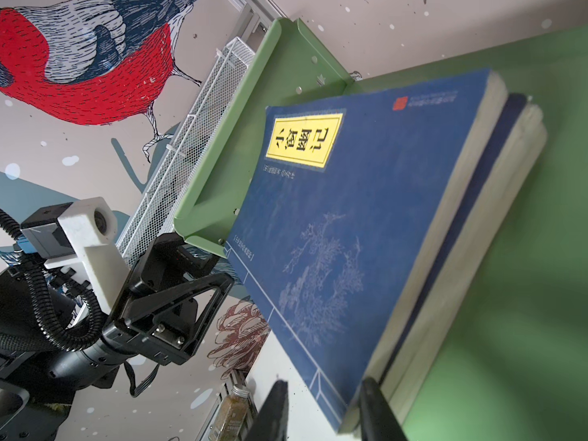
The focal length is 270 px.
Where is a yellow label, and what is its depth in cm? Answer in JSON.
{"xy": [302, 136], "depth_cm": 18.0}
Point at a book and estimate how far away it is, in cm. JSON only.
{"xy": [369, 161], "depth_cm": 12.3}
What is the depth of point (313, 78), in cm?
25.4
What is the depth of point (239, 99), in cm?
22.1
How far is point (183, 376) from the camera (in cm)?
68.7
